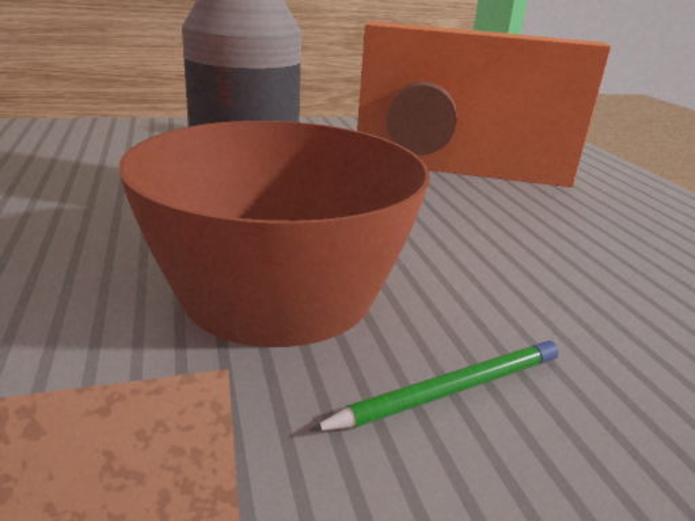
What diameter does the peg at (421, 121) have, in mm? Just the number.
50
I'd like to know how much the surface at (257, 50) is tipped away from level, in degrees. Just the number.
90
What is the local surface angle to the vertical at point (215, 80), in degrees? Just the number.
0
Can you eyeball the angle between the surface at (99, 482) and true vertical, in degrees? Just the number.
25
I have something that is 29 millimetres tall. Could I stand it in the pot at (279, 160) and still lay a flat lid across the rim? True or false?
True
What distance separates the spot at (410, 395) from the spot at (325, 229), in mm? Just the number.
66
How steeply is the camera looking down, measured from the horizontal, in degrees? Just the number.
28
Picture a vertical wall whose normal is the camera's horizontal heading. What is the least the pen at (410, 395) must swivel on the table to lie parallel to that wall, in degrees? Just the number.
28
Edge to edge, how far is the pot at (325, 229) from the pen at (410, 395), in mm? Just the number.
39
